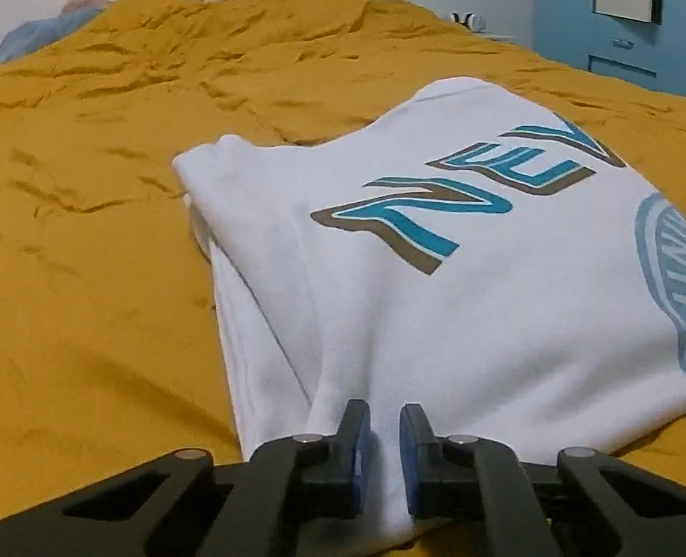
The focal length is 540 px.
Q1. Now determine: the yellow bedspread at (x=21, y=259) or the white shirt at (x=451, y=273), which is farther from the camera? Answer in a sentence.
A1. Seen from the camera, of the yellow bedspread at (x=21, y=259) and the white shirt at (x=451, y=273) the further one is the yellow bedspread.

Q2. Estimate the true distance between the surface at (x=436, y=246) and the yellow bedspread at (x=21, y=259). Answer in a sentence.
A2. The segment joining the surface at (x=436, y=246) and the yellow bedspread at (x=21, y=259) has a length of 23.4 cm.

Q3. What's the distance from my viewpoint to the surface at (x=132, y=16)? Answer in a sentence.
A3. The surface at (x=132, y=16) sits 134.0 cm from the camera.

